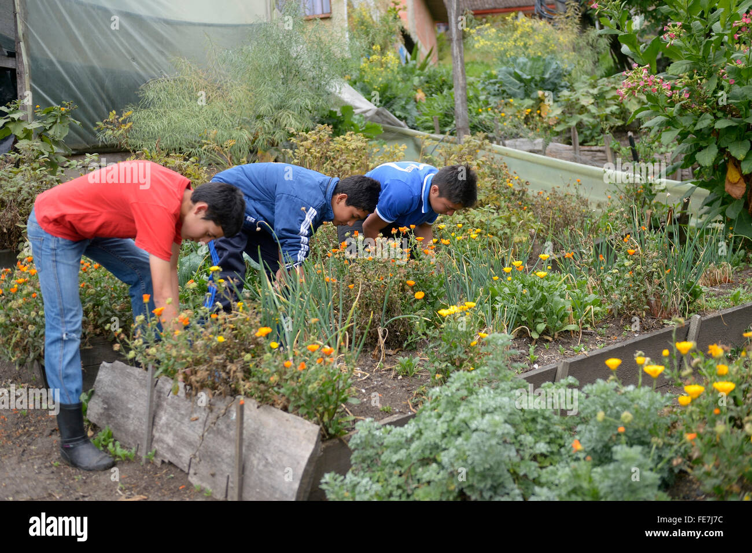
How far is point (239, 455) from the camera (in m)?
2.268
